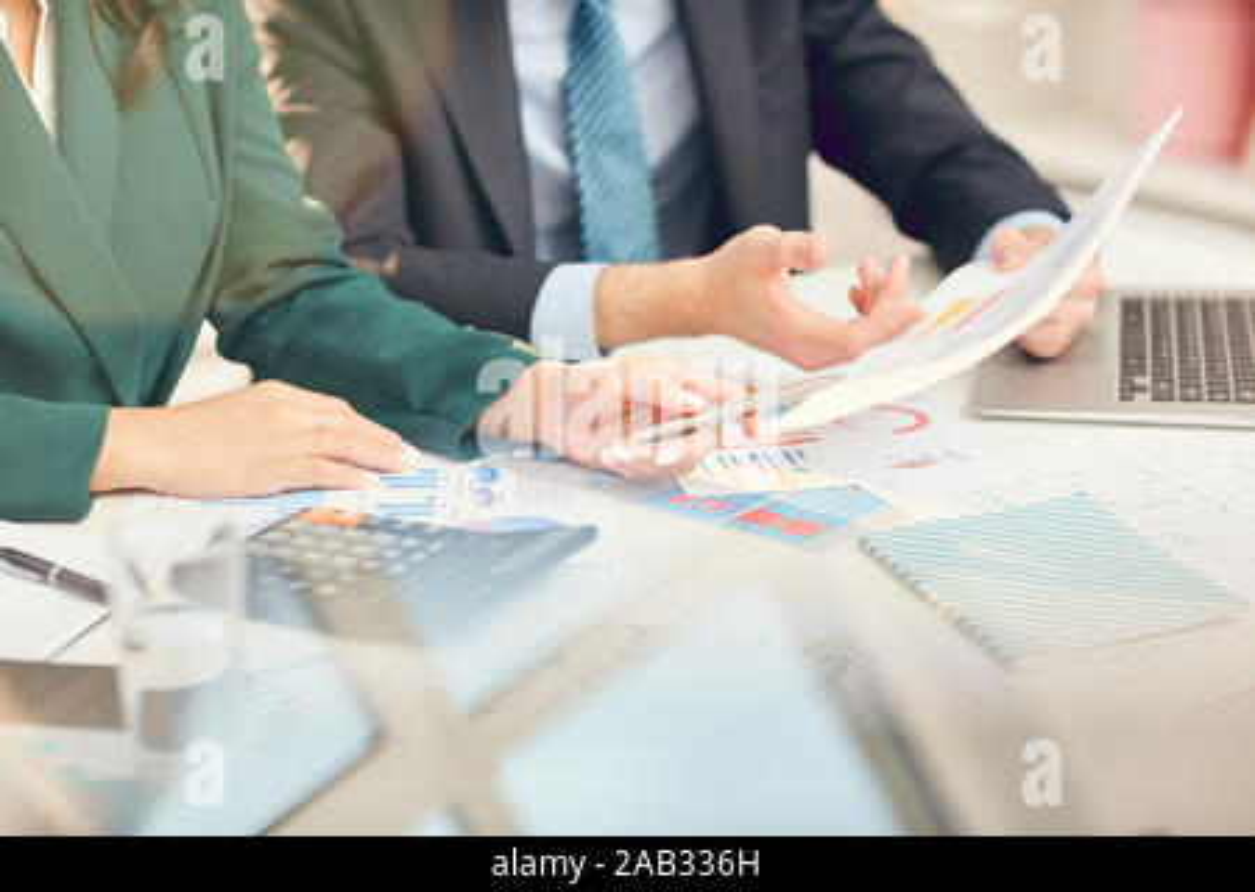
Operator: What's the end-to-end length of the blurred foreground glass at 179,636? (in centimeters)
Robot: Probably 10.1cm.
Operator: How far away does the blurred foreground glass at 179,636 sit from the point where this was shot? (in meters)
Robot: Roughly 0.861m from the viewpoint.
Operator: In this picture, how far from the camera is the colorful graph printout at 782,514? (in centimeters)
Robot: It's about 101.4cm away.
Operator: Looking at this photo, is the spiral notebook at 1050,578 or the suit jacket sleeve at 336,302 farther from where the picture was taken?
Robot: My answer is the suit jacket sleeve.
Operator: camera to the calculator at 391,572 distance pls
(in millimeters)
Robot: The calculator at 391,572 sits about 931mm away.
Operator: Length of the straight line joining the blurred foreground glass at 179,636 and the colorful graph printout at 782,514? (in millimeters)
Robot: I get 300mm.
